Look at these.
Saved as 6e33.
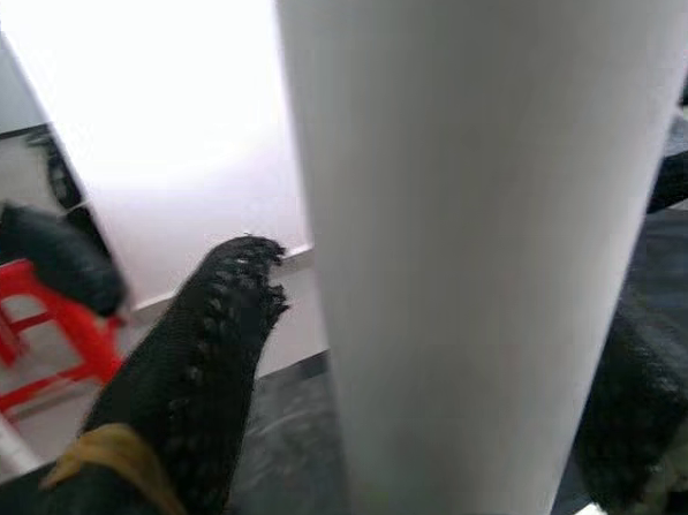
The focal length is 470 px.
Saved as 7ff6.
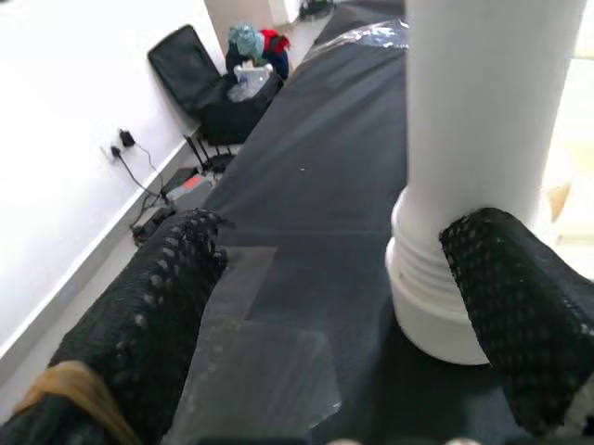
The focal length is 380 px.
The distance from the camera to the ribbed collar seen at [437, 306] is 113 mm.
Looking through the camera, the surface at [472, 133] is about 83 mm away.
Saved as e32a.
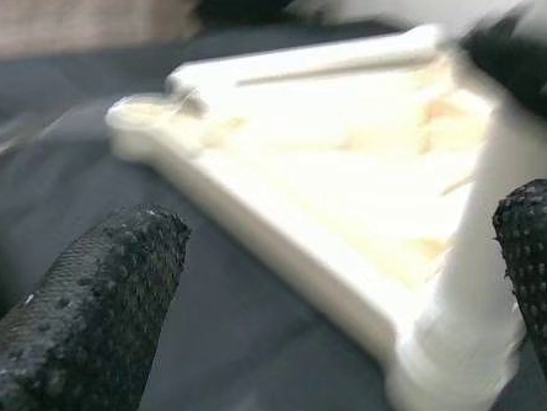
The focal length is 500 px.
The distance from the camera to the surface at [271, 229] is 354 mm.
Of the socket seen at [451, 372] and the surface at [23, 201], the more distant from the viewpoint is the surface at [23, 201].
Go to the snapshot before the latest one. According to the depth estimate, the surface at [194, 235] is 85 mm from the camera.
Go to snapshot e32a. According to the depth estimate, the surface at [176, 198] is 418 mm from the camera.
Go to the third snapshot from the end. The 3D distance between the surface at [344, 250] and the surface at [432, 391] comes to 22 mm.
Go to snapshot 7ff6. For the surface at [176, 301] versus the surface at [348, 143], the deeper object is the surface at [348, 143].
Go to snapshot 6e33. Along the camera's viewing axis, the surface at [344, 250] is 61 mm out.
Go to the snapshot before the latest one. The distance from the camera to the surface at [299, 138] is 276 mm.
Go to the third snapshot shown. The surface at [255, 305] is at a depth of 323 mm.
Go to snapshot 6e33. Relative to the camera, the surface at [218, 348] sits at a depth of 67 mm.
